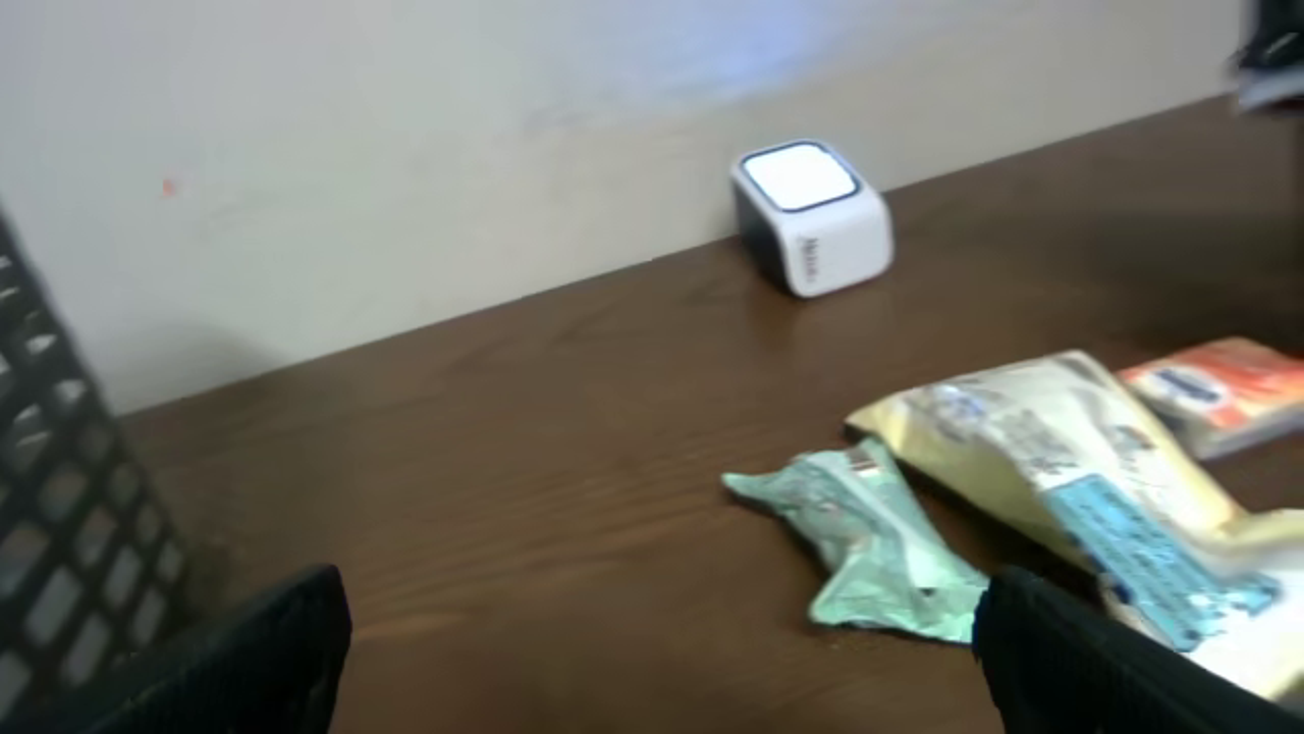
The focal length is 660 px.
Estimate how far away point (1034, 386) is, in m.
0.29
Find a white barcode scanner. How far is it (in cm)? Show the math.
Position in the image: (811, 215)
Edge pixels: (741, 236), (881, 198)
Size in pixels = sqrt((881 - 741)^2 + (236 - 198)^2) = 145 px
Actual size ≈ 11.5 cm
Distance from the camera = focal length * actual size / size in pixels = 660 * 11.5 / 145 = 52.3 cm
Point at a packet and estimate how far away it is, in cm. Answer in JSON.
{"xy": [903, 584], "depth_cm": 25.2}
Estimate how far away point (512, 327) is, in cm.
55.0
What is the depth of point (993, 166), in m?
0.66
